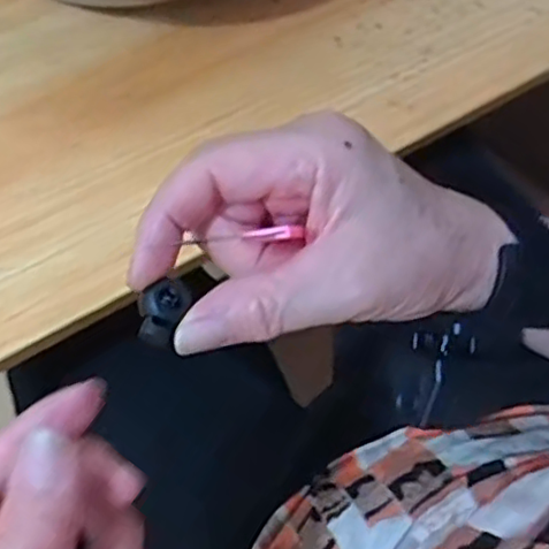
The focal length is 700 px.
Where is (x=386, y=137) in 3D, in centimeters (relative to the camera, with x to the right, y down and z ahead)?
(7.1, -8.8, 44.1)

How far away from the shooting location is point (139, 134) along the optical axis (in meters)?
0.429

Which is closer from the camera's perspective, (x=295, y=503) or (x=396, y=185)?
(x=396, y=185)

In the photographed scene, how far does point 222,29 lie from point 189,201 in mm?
267

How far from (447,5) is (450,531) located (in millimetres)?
343

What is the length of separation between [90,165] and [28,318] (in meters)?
0.098

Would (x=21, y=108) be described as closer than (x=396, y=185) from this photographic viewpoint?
No

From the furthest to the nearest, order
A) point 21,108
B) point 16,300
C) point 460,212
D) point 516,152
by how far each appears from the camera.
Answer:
point 516,152, point 21,108, point 16,300, point 460,212

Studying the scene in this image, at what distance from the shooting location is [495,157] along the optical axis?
101.1 cm

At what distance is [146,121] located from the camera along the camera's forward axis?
0.432m

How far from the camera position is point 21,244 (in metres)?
0.396

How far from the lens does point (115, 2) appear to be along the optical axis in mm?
457

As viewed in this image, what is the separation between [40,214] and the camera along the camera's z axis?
15.92 inches

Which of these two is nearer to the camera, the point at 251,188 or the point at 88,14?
the point at 251,188

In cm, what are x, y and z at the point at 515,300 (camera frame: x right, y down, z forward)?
(9.5, 1.0, 28.3)

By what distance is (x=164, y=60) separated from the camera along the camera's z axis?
0.448 meters

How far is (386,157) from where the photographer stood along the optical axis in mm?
246

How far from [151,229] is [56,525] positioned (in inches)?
3.66

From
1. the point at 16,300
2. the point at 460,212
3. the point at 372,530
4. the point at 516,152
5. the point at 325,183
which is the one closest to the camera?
the point at 325,183

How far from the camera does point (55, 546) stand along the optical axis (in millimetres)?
216

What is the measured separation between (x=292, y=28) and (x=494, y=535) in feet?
1.095

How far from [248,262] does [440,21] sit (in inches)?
11.97

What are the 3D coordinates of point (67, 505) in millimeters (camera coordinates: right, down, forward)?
(-62, 68, 222)
